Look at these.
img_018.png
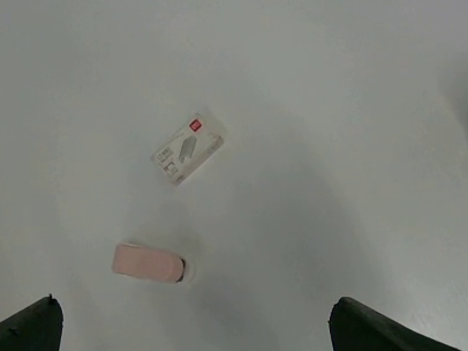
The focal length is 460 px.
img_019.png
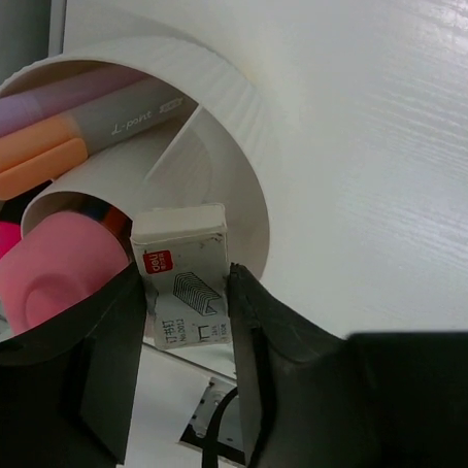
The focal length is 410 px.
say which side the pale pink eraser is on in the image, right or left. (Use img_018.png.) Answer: left
